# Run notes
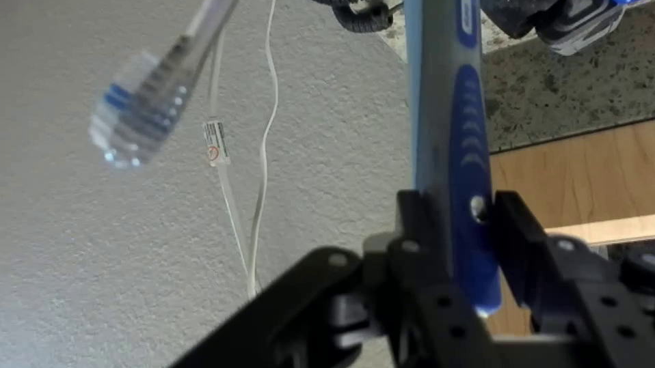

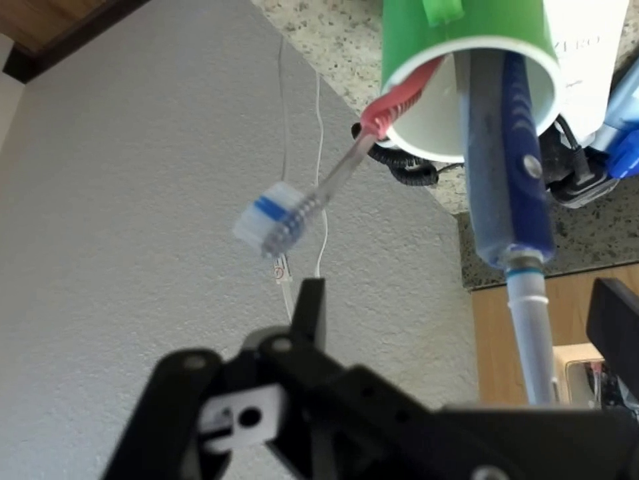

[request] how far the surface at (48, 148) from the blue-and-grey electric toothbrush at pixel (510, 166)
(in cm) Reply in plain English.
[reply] The straight-line distance between the surface at (48, 148) and the blue-and-grey electric toothbrush at pixel (510, 166) is 125.2cm.
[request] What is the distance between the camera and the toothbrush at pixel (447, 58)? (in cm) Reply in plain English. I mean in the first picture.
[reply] The z-distance from the camera to the toothbrush at pixel (447, 58) is 16.1cm.
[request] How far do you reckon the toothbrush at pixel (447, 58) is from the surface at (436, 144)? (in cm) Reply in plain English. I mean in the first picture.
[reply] From the toothbrush at pixel (447, 58) to the surface at (436, 144) it is 3.0cm.
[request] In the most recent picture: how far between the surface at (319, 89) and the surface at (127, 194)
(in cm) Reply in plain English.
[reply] The distance of the surface at (319, 89) from the surface at (127, 194) is about 42.0cm.
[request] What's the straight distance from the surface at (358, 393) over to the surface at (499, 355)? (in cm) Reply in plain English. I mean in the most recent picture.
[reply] The surface at (358, 393) and the surface at (499, 355) are 33.9cm apart.
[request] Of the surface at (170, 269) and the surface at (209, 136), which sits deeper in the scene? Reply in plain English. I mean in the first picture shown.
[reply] Comparing the surface at (170, 269) with the surface at (209, 136), the object at greater depth is the surface at (170, 269).
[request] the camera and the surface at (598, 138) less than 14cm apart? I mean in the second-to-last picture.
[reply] No.
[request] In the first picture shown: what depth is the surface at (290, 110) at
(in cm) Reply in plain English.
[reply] The surface at (290, 110) sits 48.8cm from the camera.
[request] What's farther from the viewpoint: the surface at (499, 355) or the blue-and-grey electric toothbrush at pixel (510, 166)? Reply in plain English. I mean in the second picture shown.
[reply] For the surface at (499, 355) versus the blue-and-grey electric toothbrush at pixel (510, 166), the deeper object is the surface at (499, 355).
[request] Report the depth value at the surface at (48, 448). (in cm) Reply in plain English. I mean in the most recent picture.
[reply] The camera is separated from the surface at (48, 448) by 74.0cm.
